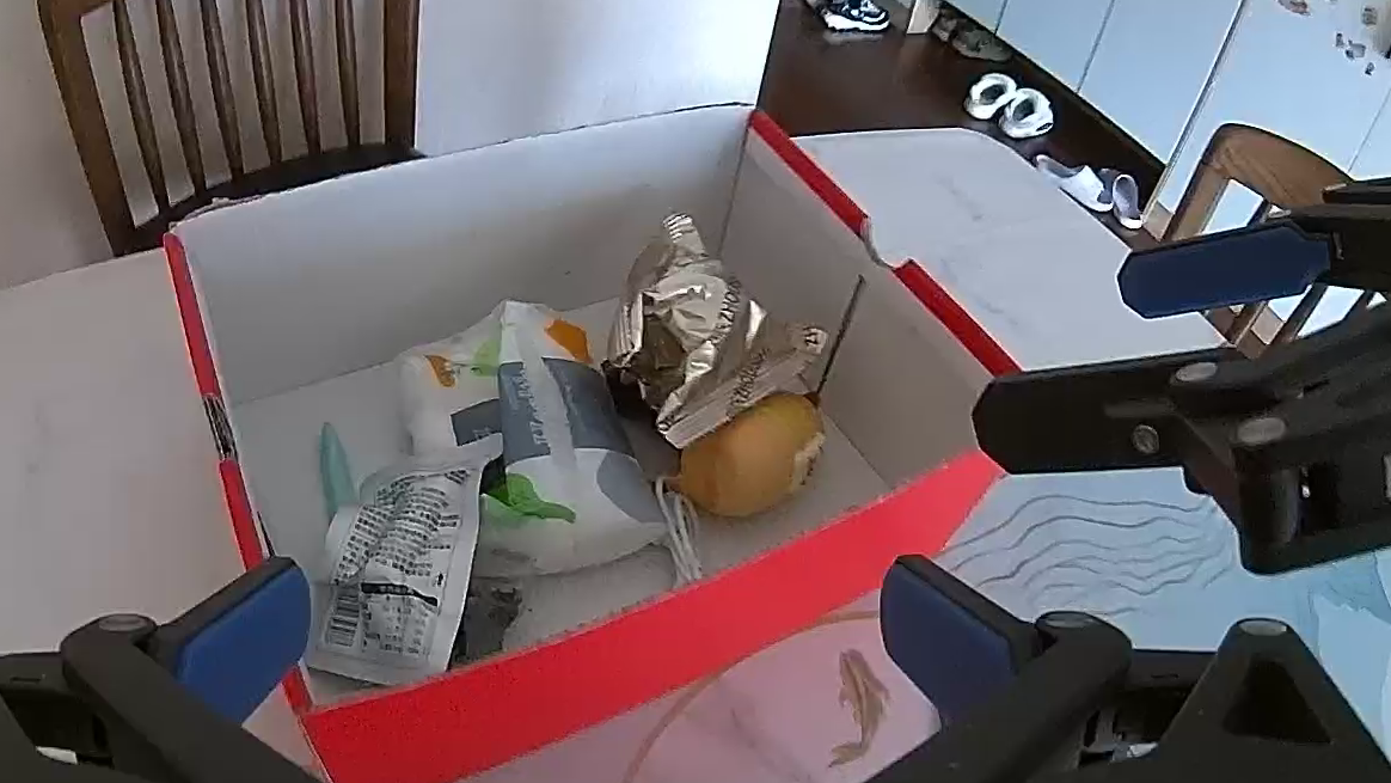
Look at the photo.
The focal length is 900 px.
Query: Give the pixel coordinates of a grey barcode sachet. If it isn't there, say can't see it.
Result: (398,573)
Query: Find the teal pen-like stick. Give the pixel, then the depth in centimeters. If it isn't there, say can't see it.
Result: (341,471), 38 centimeters
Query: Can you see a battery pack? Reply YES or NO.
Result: NO.
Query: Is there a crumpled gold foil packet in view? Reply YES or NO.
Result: YES.
